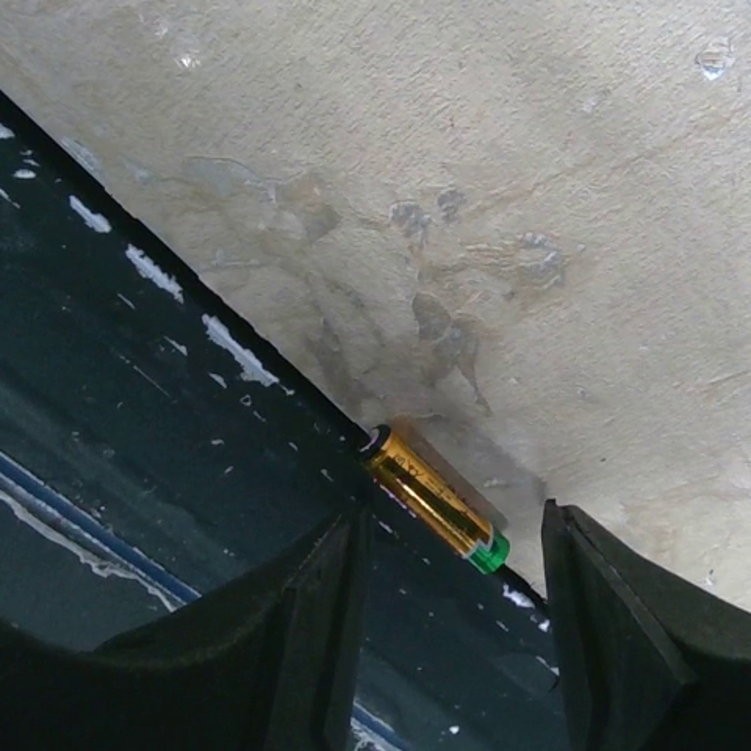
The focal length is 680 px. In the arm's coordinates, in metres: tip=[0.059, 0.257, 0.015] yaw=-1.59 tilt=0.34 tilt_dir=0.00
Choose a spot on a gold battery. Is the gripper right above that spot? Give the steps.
Gold battery: at (401, 468)
Going straight down, the gripper lands at: (457, 497)
Error right in the picture: about -0.012 m
Error up in the picture: about 0.008 m
Picture right, in the arm's axes = (cos(yaw), sin(yaw)) = (cos(-1.59), sin(-1.59)) = (-0.019, -1.000)
Picture up, in the arm's axes = (-sin(yaw), cos(yaw)) = (1.000, -0.019)
Move = error right * picture right + error up * picture up = -0.012 * (-0.019, -1.000) + 0.008 * (1.000, -0.019) = (0.008, 0.012) m
Goal = tip + move = (0.059, 0.257) + (0.008, 0.012) = (0.067, 0.269) m
Distance to move = sqrt(0.008^2 + 0.012^2) = 0.014 m
Lined up (within 0.02 m)? 0.014 < 0.02, so yes
